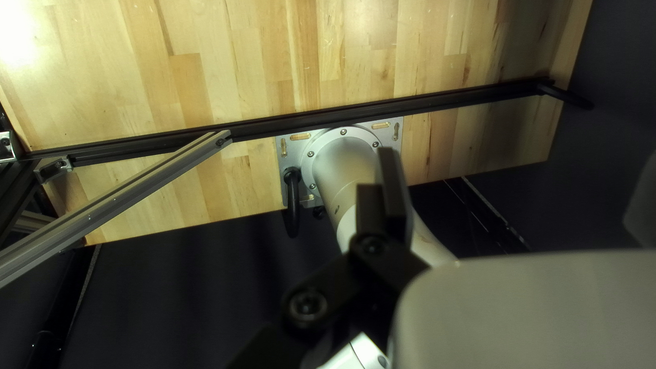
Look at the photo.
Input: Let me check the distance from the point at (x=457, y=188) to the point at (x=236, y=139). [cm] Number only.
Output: 61.1
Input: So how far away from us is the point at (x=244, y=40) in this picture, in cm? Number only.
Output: 49.2
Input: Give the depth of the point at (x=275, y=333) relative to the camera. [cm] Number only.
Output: 9.1
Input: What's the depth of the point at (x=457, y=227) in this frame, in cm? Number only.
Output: 89.7
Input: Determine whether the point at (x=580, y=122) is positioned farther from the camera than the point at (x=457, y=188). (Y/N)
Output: N
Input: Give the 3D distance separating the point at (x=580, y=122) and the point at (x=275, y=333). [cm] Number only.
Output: 70.4
